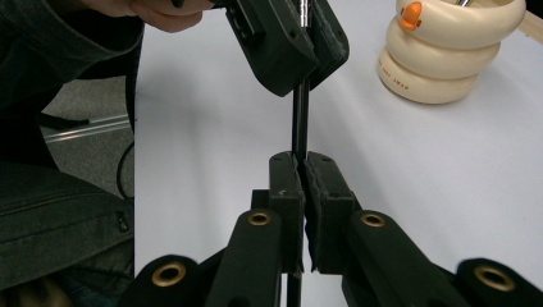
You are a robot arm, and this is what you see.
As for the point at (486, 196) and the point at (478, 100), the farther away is the point at (478, 100).
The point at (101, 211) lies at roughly 27.3 cm from the camera.
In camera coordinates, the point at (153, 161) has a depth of 26.4 cm.
